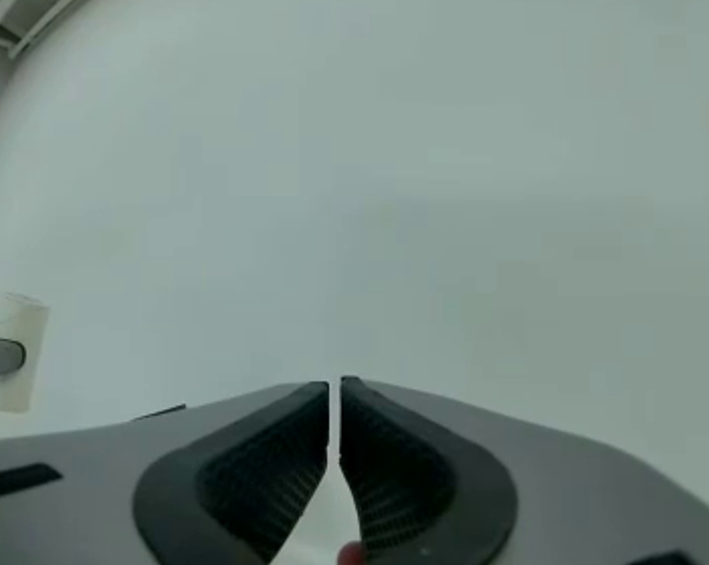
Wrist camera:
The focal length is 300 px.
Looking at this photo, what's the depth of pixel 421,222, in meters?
Maybe 0.292 m.
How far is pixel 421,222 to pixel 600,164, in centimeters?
They're about 19.6 cm apart.
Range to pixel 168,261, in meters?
Roughly 0.376 m.
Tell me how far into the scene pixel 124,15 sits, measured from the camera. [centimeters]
59.3 cm.
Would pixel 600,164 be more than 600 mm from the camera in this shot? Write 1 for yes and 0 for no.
0
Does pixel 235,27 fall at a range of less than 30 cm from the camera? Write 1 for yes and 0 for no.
0
